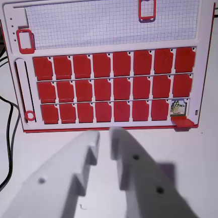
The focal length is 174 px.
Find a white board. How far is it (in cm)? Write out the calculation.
Location: (203, 75)
Edge pixels: (9, 65), (207, 65)
Span in the image = 207 − 9 = 198 px
Physical span ≈ 30.3 cm
Distance from the camera = focal length × physical span ÷ span in the image = 174 × 30.3 ÷ 198 = 26.6 cm
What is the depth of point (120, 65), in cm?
27.1
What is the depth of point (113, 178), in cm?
27.9
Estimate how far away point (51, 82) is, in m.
0.286
